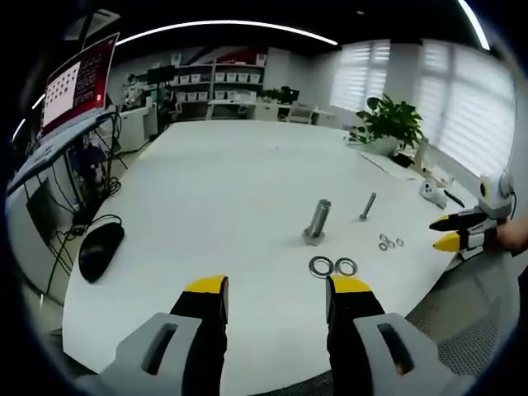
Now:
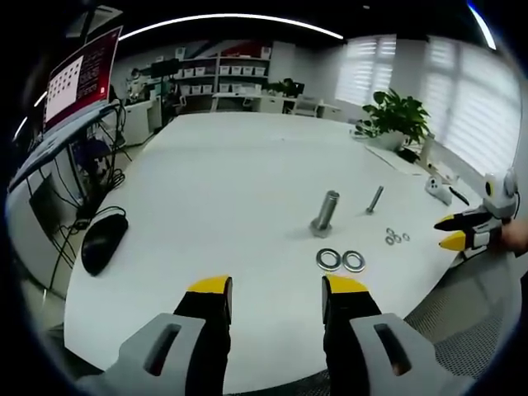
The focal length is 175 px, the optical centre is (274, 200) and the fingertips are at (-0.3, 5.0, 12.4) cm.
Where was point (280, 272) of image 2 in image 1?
[274, 280]
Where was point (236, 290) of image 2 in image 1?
[232, 293]
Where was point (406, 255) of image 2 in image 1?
[400, 260]
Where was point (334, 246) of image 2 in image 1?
[327, 254]
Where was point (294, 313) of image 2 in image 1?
[289, 319]
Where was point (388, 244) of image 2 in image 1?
[381, 250]
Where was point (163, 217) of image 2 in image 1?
[159, 225]
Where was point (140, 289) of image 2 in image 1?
[137, 295]
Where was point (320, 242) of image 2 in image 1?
[313, 250]
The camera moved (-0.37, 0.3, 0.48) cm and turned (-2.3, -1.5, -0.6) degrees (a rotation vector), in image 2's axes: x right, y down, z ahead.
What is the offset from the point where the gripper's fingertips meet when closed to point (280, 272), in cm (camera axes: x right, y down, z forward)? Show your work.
In image 1: (274, 280)
Lens distortion: small
Corrected for the turn = (274, 280) rotated by (2.3, 1.5, 0.6) degrees = (278, 272)
Parallax in x = 278 - 280 = -2 px, too small to triangulate
Depth ≈ 19.7 cm
Right of the camera ≈ 0.7 cm
Down from the camera ≈ 8.7 cm
From the fingertips = (right, down, depth) - fingertips = (0.7, 8.7, 19.7) - (-0.3, 5.0, 12.4) = (1.0, 3.7, 7.3) cm
Between the fingers? no
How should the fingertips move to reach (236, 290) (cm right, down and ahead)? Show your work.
In image 1: (232, 293)
Lens distortion: too large to triangulate
Depth ≈ 17.1 cm
Right of the camera ≈ -4.2 cm
Down from the camera ≈ 10.0 cm
From the fingertips = (right, down, depth) - fingertips = (-4.2, 10.0, 17.1) - (-0.3, 5.0, 12.4) = (-3.9, 5.0, 4.7) cm
Between the fingers? no
